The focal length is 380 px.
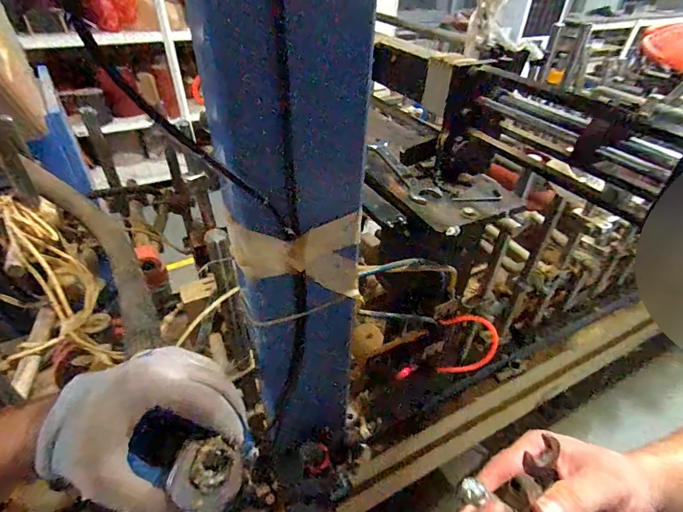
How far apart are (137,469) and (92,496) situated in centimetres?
2.9

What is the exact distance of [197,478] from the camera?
222 millimetres

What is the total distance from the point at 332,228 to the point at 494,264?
1.644 ft

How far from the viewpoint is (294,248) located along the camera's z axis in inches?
13.60

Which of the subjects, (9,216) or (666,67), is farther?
(666,67)

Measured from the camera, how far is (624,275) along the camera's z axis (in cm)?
114.7

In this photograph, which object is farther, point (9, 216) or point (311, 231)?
point (9, 216)

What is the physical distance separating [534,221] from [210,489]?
815 millimetres

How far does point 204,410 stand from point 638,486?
1.010ft

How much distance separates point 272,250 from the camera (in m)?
0.34

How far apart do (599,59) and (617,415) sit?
138.1 centimetres

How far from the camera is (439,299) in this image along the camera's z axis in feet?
2.11

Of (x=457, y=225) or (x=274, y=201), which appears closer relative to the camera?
(x=274, y=201)

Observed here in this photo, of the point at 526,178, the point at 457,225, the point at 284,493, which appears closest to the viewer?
the point at 457,225

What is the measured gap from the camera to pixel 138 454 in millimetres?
228

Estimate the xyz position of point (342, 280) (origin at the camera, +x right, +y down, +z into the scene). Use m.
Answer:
(0.001, 0.026, 0.399)

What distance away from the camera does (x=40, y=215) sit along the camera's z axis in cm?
58.1

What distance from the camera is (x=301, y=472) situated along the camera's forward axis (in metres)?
0.54

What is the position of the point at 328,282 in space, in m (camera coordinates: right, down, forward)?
(-0.014, 0.027, 0.391)

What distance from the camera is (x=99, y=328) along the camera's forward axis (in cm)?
68.1

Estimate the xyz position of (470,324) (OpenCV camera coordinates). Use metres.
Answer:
(0.300, 0.159, 0.881)

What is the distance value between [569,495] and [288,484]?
39.5 cm

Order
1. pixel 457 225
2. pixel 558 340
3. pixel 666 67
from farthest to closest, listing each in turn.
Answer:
1. pixel 666 67
2. pixel 558 340
3. pixel 457 225
